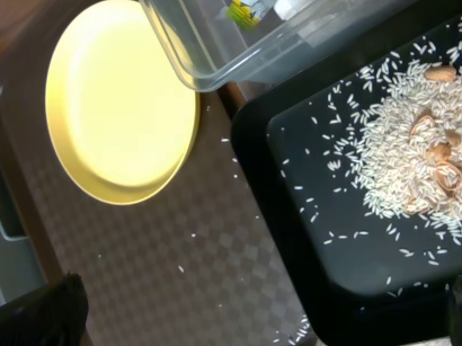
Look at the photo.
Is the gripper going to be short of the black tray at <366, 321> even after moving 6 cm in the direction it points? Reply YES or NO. YES.
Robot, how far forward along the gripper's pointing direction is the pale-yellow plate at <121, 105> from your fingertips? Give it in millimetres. 274
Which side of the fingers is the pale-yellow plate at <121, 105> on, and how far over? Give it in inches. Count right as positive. -5.4
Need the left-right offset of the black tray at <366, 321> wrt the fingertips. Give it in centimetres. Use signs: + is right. 7.7
